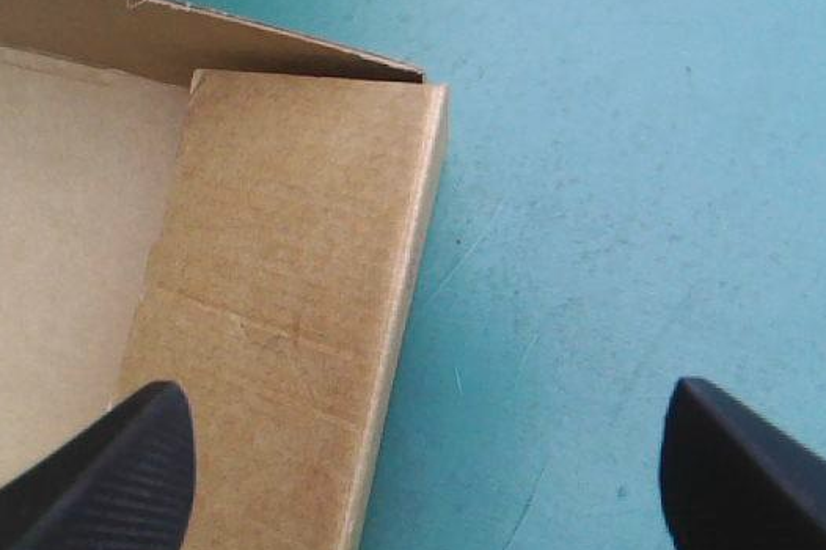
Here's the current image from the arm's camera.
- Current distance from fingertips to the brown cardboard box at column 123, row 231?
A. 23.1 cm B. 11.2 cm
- A. 23.1 cm
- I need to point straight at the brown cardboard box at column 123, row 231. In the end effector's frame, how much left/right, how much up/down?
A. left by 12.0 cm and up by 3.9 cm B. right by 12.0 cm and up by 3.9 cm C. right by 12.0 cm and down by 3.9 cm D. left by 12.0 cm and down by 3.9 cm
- D. left by 12.0 cm and down by 3.9 cm
